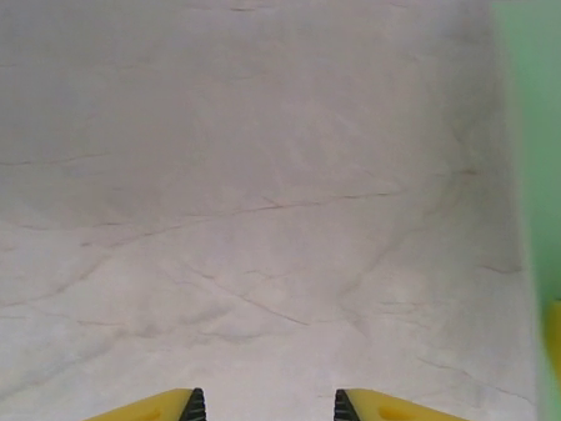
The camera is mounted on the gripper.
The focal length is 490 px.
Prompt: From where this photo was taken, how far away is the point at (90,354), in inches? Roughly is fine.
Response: 7

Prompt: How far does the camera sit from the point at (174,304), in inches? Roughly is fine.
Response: 7

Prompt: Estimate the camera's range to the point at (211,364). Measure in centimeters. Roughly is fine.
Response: 19

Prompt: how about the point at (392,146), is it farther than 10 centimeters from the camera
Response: yes

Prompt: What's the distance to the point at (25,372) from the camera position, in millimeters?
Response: 172

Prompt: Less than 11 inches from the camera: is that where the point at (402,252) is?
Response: yes

